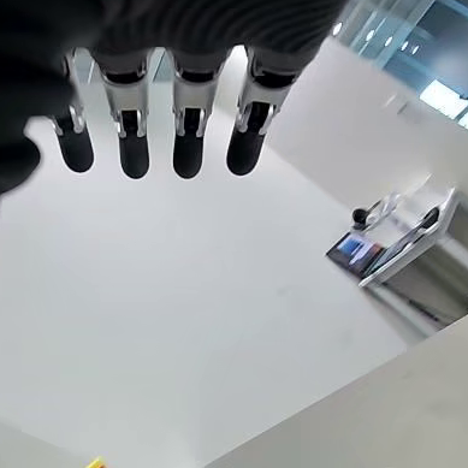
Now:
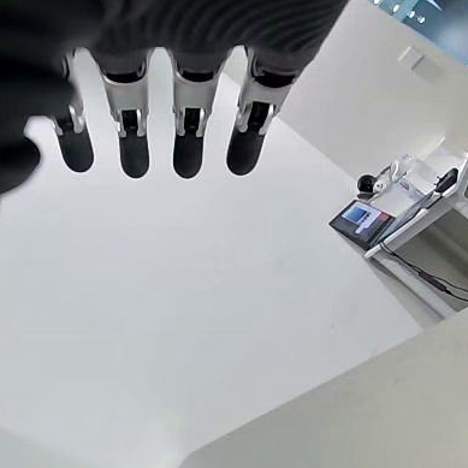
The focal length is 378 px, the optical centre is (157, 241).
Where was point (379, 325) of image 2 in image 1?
[372, 349]
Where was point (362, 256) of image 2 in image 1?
[357, 285]
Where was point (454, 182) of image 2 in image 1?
[435, 220]
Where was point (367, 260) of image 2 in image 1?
[361, 289]
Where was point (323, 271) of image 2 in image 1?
[320, 301]
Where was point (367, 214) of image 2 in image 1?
[361, 246]
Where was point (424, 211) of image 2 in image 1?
[410, 245]
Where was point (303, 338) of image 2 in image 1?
[304, 363]
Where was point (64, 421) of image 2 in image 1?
[105, 436]
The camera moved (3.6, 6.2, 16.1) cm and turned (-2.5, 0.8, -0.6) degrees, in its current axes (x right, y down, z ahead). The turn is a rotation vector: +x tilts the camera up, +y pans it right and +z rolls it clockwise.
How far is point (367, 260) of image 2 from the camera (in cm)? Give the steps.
Match in image 1: (361, 289)
Lens distortion: small
With the camera's turn undone = (361, 289) rotated by (2.5, -0.8, 0.6) degrees = (353, 274)
Parallax in x = 353 - 367 = -14 px
Pixels from centre = 353 - 157 = 196 px
Depth = (focal length * move right - pixels from centre * move ahead) / parallax = (378 * 3.6 - 196 * 16.1) / (-14) = (1360.8 - 3155.6) / (-14) = -1794.8 / (-14) = 128.2 cm
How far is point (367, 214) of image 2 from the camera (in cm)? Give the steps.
Match in image 1: (361, 246)
Lens distortion: small
With the camera's turn undone = (361, 246) rotated by (2.5, -0.8, 0.6) degrees = (354, 232)
Parallax in y = 232 - 214 = 18 px
Pixels from centre = 232 - 241 = -9 px
Depth = (focal length * move down - pixels from centre * move ahead) / parallax = (378 * 6.2 - (-9) * 16.1) / 18 = (2343.6 - (-144.9)) / 18 = 2488.5 / 18 = 138.2 cm
